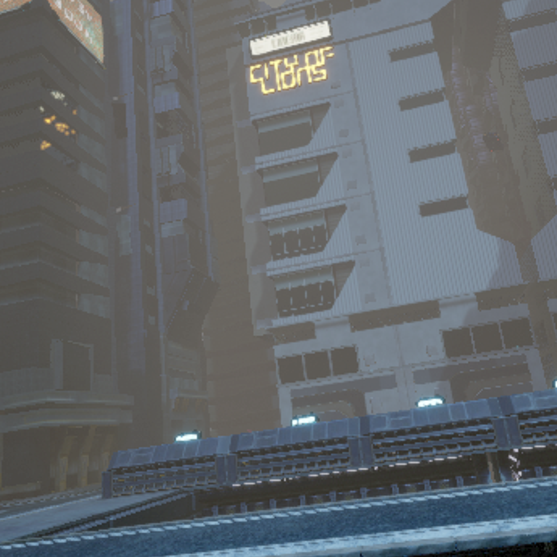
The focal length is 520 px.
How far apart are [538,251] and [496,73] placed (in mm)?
26918

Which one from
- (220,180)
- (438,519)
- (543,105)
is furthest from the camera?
(220,180)

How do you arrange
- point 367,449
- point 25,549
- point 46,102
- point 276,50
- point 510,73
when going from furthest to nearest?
1. point 276,50
2. point 510,73
3. point 46,102
4. point 367,449
5. point 25,549

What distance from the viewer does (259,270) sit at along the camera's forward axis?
185 feet

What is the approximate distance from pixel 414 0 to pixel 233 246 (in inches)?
1437

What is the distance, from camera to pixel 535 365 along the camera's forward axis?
43002 millimetres

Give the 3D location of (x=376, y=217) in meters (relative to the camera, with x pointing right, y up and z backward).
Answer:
(10.06, 6.08, -50.80)

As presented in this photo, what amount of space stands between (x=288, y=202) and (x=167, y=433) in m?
25.6

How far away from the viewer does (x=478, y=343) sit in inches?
1775

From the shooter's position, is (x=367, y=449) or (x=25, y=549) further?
(x=367, y=449)

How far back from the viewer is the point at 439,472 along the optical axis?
2056cm

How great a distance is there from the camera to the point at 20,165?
4254 cm

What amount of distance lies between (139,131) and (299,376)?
28610 mm

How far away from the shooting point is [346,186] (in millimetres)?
52640

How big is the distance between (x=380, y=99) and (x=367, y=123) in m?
3.02

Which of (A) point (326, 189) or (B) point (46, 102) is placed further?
(A) point (326, 189)

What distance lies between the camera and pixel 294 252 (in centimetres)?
5309

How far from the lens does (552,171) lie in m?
46.7

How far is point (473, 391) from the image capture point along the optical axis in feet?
144

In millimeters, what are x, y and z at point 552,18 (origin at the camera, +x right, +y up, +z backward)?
(28367, 26690, -50907)

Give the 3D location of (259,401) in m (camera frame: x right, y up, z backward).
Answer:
(-2.03, -15.27, -64.39)

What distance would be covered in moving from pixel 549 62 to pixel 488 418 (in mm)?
44338

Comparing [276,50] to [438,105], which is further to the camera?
[276,50]
